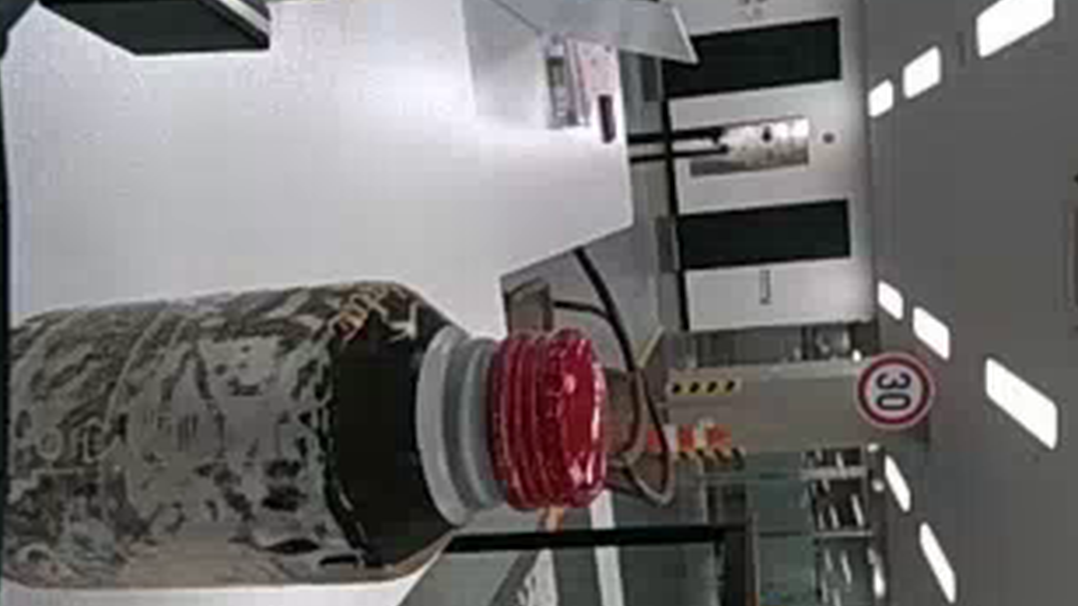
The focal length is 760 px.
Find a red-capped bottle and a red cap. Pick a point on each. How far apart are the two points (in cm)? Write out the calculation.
Red-capped bottle: at (264, 436), depth ≈ 14.2 cm
Red cap: at (547, 394), depth ≈ 15.5 cm
Offset in the image plane ≈ 5.2 cm
Depth offset = 15.5 − 14.2 = 1.3 cm
Straight-line distance = √(offset in the image plane² + depth offset²) = √(5.2² + 1.3²) = 5.4 cm
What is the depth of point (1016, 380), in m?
4.427
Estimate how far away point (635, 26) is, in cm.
92.5
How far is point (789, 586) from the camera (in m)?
7.994
